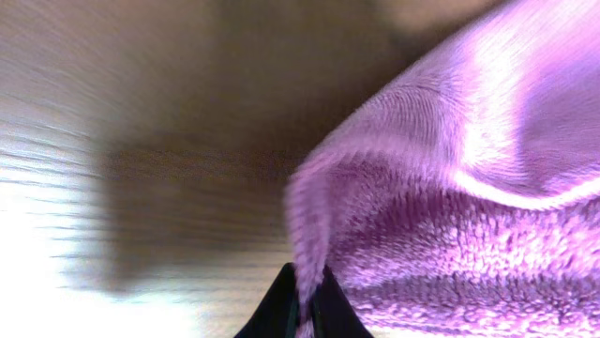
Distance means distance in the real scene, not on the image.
The distance of point 365,206 from point 493,219 is about 70 millimeters.
The camera sees point 532,36 at a depth of 143 millimeters.
Point 493,219 has a depth from the camera of 140 millimeters.
